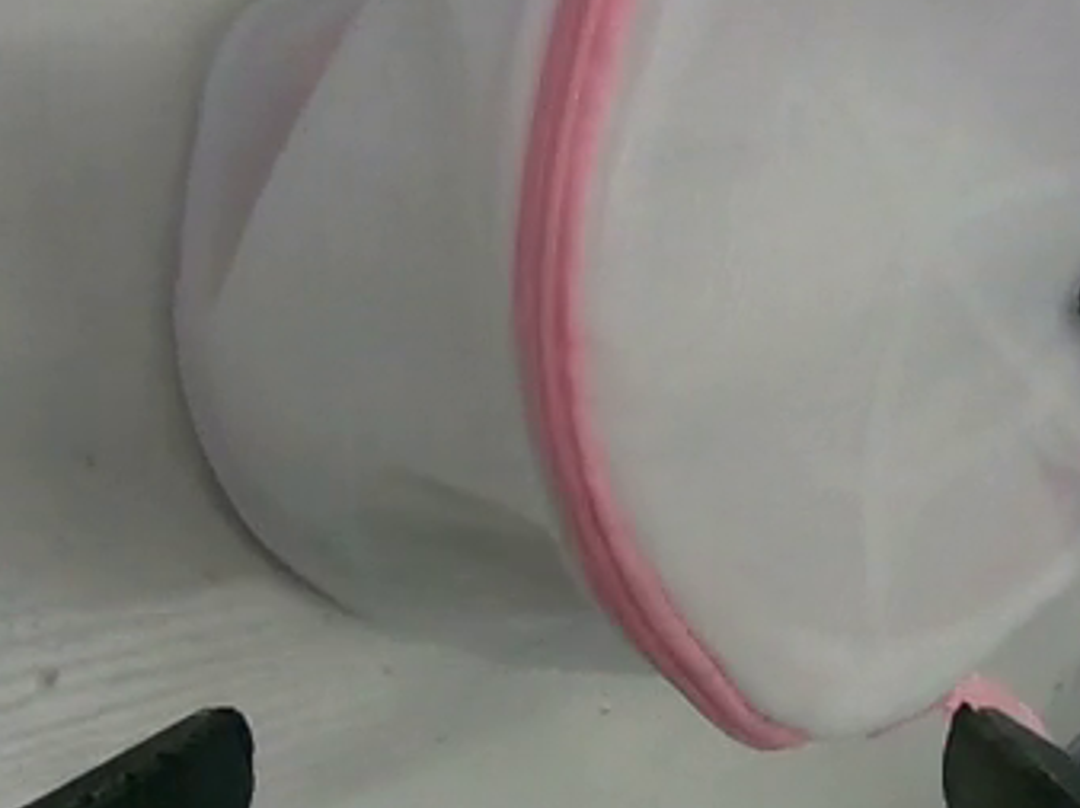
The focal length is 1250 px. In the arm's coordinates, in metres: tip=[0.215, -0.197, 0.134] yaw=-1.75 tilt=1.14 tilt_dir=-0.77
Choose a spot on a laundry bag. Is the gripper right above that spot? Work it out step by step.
Laundry bag: at (650, 215)
Spot straight below the gripper: (91, 654)
Gap right in the picture: about 0.008 m
Gap up in the picture: about 0.062 m
Picture right, in the arm's axes = (cos(yaw), sin(yaw)) = (cos(-1.75), sin(-1.75)) = (-0.178, -0.984)
Picture up, in the arm's axes = (-sin(yaw), cos(yaw)) = (0.984, -0.178)
Move = gap right * picture right + gap up * picture up = 0.008 * (-0.178, -0.984) + 0.062 * (0.984, -0.178) = (0.060, -0.019) m
New position = tip + move = (0.215, -0.197) + (0.060, -0.019) = (0.275, -0.216) m
Distance to move = sqrt(0.060^2 + (-0.019)^2) = 0.063 m
Lined up (within 0.02 m)? 0.063 >= 0.02, so no
